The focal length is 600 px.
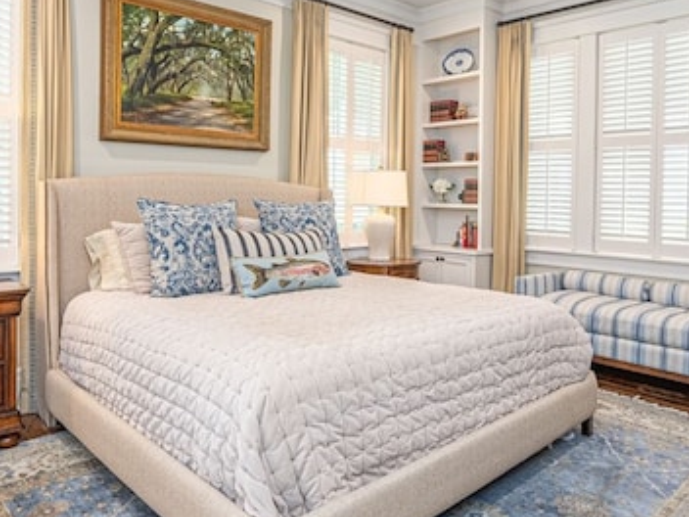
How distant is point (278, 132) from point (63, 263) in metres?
1.93

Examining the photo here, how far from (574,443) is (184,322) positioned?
6.68ft

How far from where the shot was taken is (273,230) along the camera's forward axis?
12.3 feet

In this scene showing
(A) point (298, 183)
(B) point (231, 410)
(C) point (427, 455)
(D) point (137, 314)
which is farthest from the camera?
(A) point (298, 183)

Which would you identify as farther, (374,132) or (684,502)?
(374,132)

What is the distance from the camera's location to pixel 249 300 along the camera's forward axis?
117 inches

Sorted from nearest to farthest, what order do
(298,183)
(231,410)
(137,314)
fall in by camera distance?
(231,410) < (137,314) < (298,183)

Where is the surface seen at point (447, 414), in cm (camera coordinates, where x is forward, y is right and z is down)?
(231, 38, 57)

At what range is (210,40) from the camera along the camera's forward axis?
404 centimetres

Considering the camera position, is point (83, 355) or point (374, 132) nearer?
point (83, 355)

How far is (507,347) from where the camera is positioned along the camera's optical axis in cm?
261

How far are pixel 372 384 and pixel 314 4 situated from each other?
3505mm

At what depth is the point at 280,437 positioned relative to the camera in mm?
1797

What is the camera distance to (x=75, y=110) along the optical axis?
3.52 meters

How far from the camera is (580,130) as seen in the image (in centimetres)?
487

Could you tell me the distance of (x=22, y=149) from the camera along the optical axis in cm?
328

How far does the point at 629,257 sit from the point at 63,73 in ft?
13.5

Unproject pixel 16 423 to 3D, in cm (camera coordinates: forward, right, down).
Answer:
(299, -159, 79)

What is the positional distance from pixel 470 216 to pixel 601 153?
4.17ft

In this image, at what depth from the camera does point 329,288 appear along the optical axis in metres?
3.34

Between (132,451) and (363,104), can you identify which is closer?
(132,451)

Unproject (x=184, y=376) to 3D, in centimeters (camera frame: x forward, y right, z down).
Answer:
(207, -54, 39)

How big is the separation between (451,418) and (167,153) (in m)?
2.64
